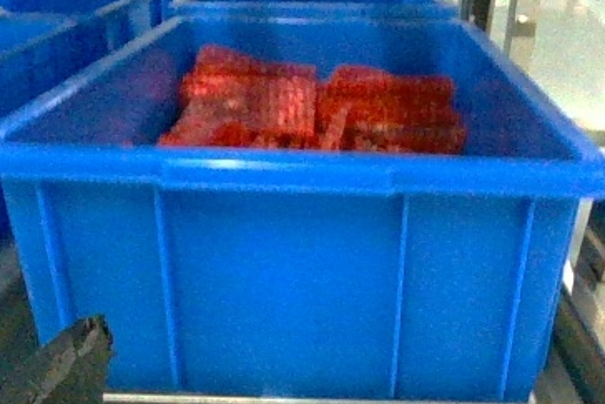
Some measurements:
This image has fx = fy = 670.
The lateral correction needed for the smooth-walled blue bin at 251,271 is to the left.
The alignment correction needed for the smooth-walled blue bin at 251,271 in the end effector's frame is 0.047 meters left and 0.160 meters down.
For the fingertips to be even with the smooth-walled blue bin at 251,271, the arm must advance 0.224 meters.
